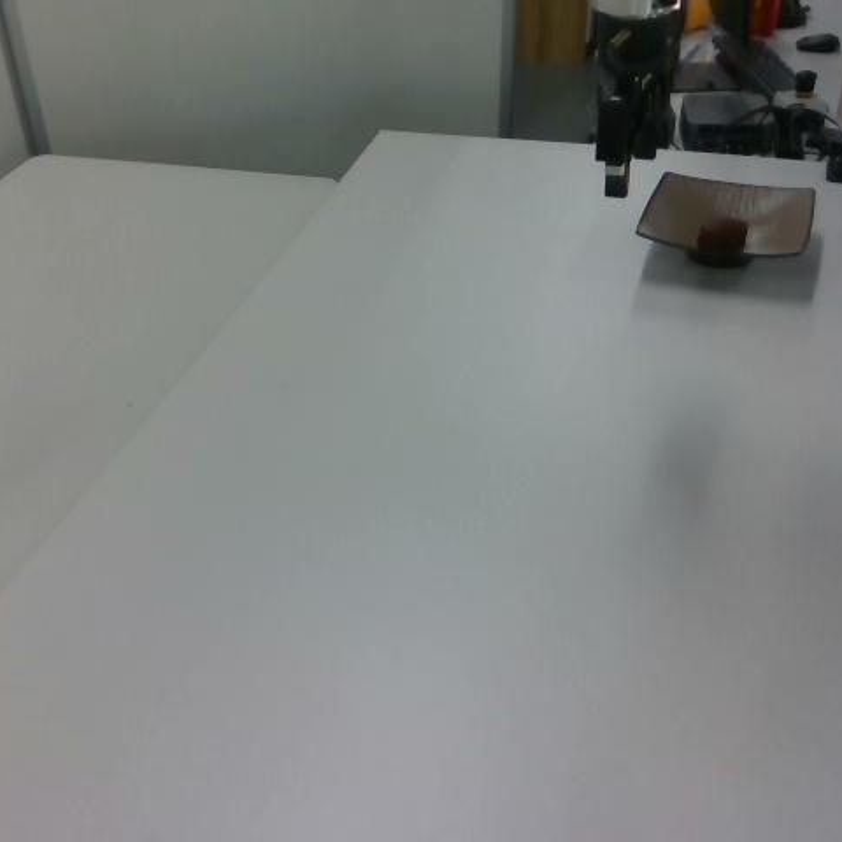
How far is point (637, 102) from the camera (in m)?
1.008
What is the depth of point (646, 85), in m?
1.020
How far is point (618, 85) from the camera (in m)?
1.001
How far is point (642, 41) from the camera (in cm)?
96.9
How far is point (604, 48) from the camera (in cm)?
99.8
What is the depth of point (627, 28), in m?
0.984
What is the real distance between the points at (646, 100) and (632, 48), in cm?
5.7
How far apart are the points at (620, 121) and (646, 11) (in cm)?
9.6
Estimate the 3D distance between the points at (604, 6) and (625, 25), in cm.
3.1
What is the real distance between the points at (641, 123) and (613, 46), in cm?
7.7
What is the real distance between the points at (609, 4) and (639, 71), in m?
0.067
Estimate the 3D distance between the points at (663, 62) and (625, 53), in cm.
3.7
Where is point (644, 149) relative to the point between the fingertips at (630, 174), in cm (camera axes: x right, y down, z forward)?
2.1, -3.1, 2.4
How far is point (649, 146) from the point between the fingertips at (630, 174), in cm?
4.6
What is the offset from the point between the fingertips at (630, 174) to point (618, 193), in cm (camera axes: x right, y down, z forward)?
-2.2, 2.7, -3.5
